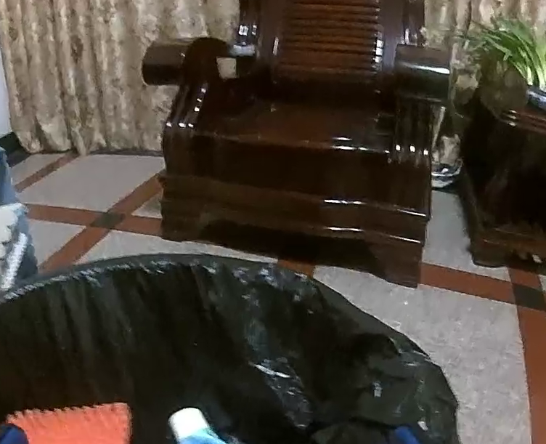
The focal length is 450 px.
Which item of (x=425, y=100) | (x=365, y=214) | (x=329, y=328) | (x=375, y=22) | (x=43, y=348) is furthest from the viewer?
(x=375, y=22)

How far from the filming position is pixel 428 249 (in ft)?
4.455

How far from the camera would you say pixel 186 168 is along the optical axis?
128.2 centimetres

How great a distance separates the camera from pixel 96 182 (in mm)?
1899

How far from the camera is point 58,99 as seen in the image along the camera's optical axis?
2.221 metres

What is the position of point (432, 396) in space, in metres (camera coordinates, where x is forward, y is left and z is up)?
(0.186, -0.076, -0.077)

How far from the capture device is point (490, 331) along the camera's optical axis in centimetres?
101.2

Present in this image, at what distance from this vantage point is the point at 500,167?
3.874ft

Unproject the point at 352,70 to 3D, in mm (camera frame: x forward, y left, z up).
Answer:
(1552, -298, 560)

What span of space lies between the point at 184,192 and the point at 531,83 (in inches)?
45.44

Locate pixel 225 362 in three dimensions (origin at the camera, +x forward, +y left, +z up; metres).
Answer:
(0.312, 0.034, -0.102)

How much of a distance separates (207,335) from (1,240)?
0.320 meters

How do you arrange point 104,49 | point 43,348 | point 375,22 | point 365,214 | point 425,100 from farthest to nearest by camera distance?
point 104,49
point 375,22
point 365,214
point 425,100
point 43,348

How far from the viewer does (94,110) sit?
2204mm

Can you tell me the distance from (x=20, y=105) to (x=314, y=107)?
1795mm

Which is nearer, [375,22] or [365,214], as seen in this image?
[365,214]

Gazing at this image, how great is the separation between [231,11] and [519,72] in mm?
1186

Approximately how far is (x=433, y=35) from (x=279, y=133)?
807mm

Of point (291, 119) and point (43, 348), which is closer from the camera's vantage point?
point (43, 348)

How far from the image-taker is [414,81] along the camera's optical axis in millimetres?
981

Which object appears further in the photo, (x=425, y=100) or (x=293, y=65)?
(x=293, y=65)

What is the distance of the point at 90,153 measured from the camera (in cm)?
228.1

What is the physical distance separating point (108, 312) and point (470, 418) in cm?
76.6
